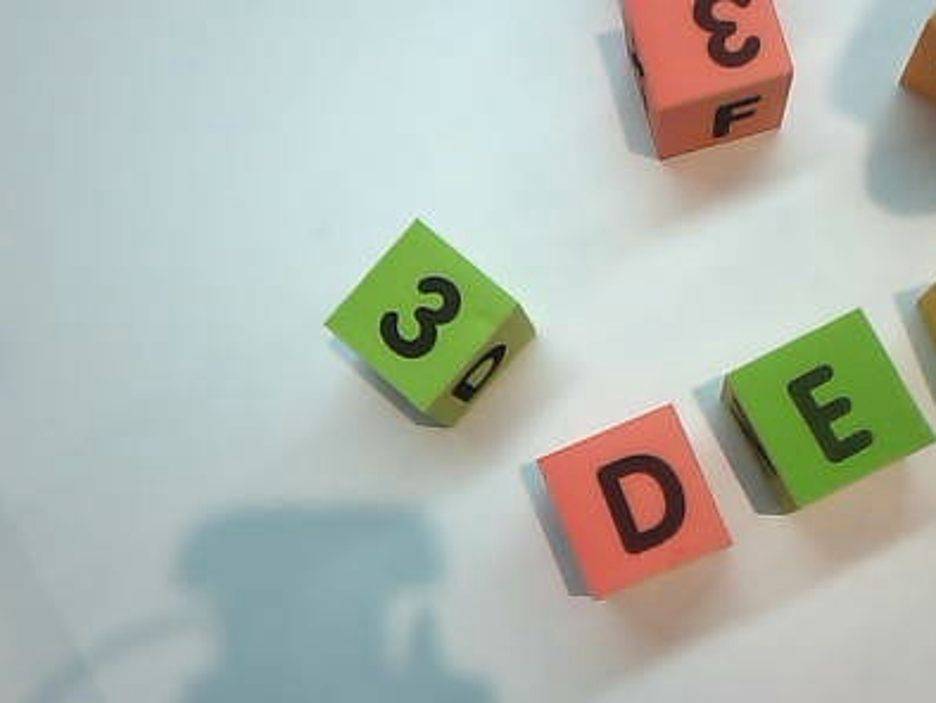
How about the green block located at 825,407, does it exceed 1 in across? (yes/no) Yes.
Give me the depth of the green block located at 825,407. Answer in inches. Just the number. 14.1
